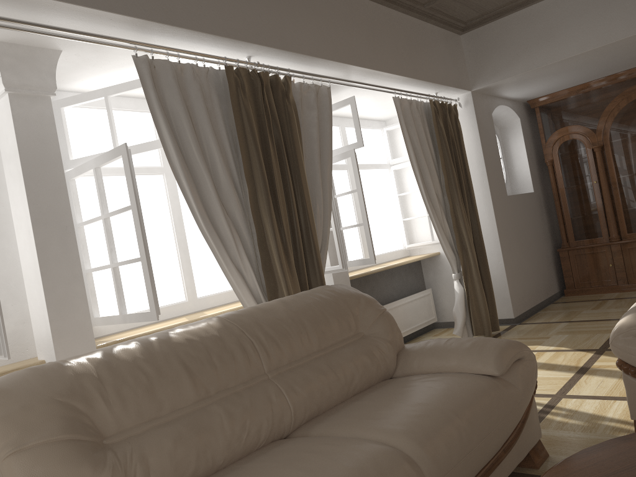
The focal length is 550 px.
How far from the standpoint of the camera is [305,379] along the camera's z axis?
6.90 ft

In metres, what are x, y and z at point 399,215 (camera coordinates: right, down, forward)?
(0.87, -0.25, 5.93)

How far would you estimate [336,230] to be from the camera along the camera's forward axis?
4.04 metres

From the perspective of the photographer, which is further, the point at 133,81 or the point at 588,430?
the point at 133,81

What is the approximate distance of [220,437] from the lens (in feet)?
5.72

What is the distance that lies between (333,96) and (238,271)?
7.08ft

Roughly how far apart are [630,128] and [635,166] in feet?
1.31

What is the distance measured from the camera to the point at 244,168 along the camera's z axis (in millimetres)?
3100

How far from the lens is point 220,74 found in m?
3.15

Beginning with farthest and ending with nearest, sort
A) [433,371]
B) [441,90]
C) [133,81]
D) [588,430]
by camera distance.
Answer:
[441,90] → [133,81] → [588,430] → [433,371]

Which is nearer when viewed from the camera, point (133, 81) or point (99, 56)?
point (99, 56)

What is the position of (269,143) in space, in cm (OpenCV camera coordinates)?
(-29, -56, 322)

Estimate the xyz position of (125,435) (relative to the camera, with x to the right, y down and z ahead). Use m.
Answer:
(-0.56, 0.57, 1.61)

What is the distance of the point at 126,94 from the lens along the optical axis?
3600 millimetres

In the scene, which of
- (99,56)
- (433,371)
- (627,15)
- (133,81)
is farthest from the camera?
(627,15)

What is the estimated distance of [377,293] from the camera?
17.2 feet

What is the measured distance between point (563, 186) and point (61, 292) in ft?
18.0

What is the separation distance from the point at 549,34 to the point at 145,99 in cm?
350

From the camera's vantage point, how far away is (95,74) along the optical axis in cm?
315

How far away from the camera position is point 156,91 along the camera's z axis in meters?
2.78

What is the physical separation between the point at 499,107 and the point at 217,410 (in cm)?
514

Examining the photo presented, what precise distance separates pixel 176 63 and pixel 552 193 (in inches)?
208

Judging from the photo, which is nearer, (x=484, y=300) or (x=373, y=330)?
(x=373, y=330)
